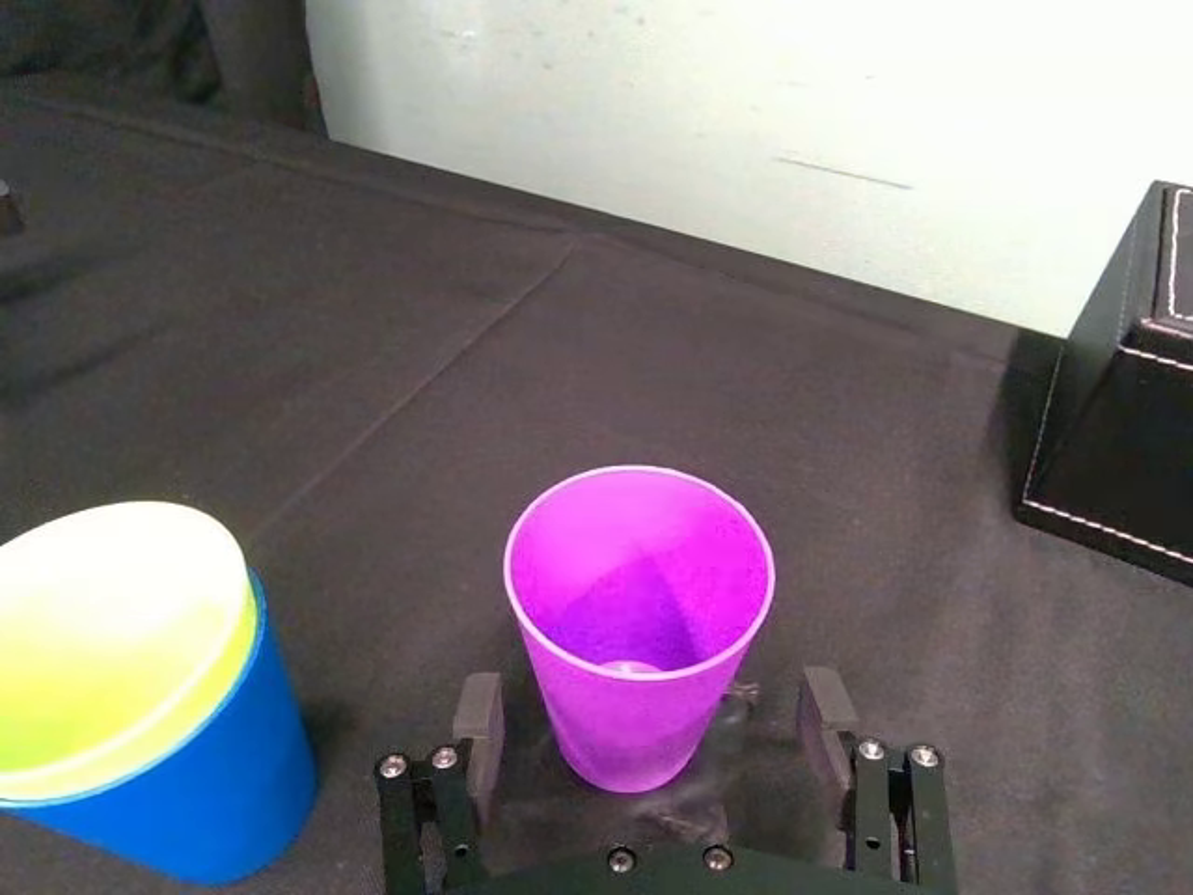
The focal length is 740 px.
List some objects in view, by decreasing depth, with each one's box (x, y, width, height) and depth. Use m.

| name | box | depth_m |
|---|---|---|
| black leather box | [1016, 183, 177, 401] | 0.260 |
| purple plastic cup | [505, 466, 270, 326] | 0.223 |
| yellow cup | [0, 502, 257, 302] | 0.170 |
| blue cup | [0, 574, 315, 310] | 0.166 |

